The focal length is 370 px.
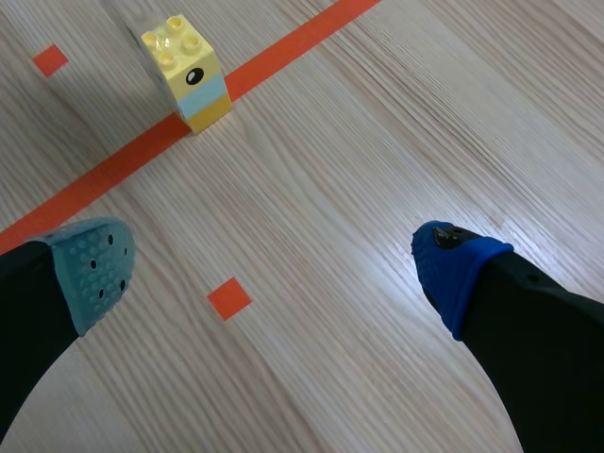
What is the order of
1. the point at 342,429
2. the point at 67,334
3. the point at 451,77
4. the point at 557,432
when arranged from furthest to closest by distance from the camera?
1. the point at 451,77
2. the point at 342,429
3. the point at 67,334
4. the point at 557,432

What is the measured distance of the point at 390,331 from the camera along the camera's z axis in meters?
0.22

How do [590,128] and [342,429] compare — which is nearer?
[342,429]

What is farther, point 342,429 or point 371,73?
point 371,73

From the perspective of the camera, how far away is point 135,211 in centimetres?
23.6

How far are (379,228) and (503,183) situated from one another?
8.9 cm

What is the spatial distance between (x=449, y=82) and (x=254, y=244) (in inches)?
7.03

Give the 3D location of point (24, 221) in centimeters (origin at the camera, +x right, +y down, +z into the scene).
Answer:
(-18.2, -0.2, 23.4)

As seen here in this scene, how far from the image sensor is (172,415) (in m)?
0.21

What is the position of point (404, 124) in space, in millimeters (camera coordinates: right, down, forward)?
(66, -69, 253)

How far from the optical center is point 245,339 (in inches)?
8.55

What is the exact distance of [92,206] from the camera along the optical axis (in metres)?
0.24

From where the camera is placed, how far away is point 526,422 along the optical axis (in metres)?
0.07

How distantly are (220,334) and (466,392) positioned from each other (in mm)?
147

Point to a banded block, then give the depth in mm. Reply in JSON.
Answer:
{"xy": [189, 75], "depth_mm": 201}

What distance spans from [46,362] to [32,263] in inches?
0.99

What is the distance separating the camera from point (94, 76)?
0.856ft

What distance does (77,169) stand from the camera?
0.24m
